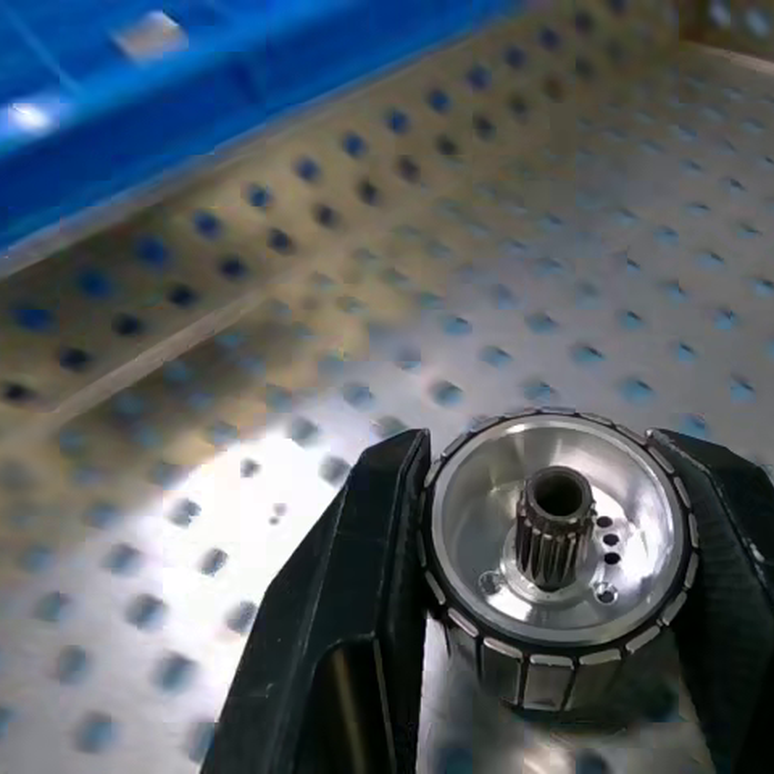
[request] Width across the metal roller, please. Use centimeters. Roughly is fine.
[reply] 3 cm
